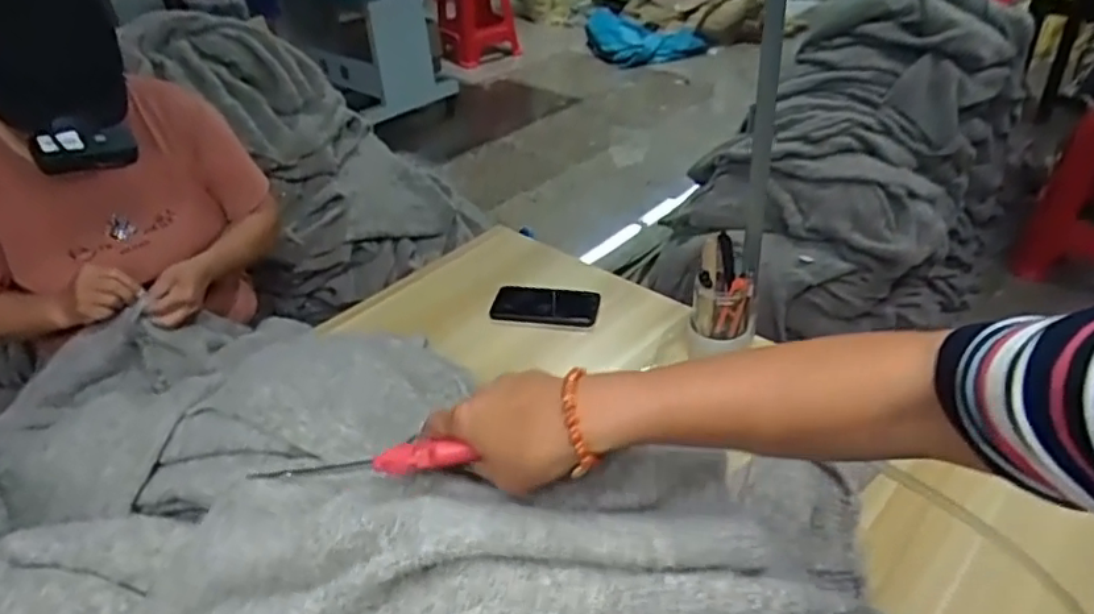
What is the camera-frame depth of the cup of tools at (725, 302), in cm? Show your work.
Opposite edges: (724, 230), (718, 353)
Real span across the line of sight ~ 15.9 cm
Span in the image = sqrt((724 - 718)**2 + (353 - 230)**2) = 123 px
Focal length ~ 740 px
Depth = focal length * real span / span in the image = 740 * 15.9 / 123 = 95.7 cm
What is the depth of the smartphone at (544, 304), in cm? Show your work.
Opposite edges: (492, 302), (598, 310)
Real span across the line of sight ~ 15.9 cm
Span in the image = sqrt((598 - 492)**2 + (310 - 302)**2) = 106 px
Depth = focal length * real span / span in the image = 740 * 15.9 / 106 = 111.0 cm
